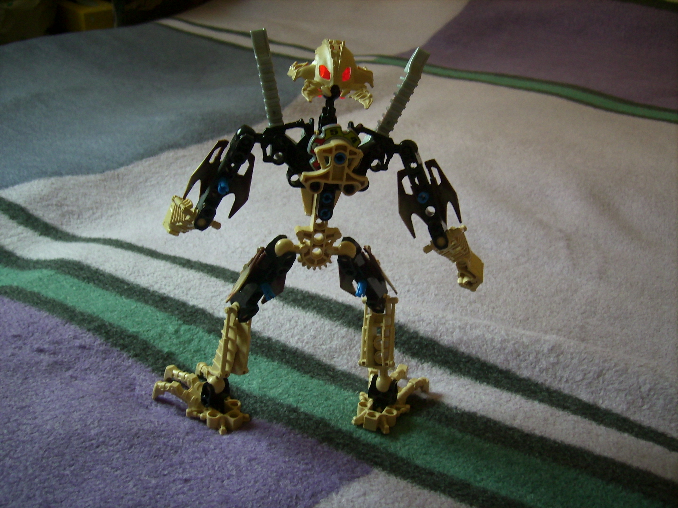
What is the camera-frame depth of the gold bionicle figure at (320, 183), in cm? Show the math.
Opposite edges: (353, 55), (355, 425)
Actual size across the view ≈ 19.7 cm
Size in pixels = sqrt((355 - 353)^2 + (425 - 55)^2) = 370 px
Focal length ≈ 630 px
Depth = focal length * actual size / size in pixels = 630 * 19.7 / 370 = 33.5 cm
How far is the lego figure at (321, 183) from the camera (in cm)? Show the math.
Opposite edges: (353, 58), (353, 425)
Actual size across the view ≈ 19.5 cm
Size in pixels = 425 - 58 = 367 px
Depth = focal length * actual size / size in pixels = 630 * 19.5 / 367 = 33.5 cm
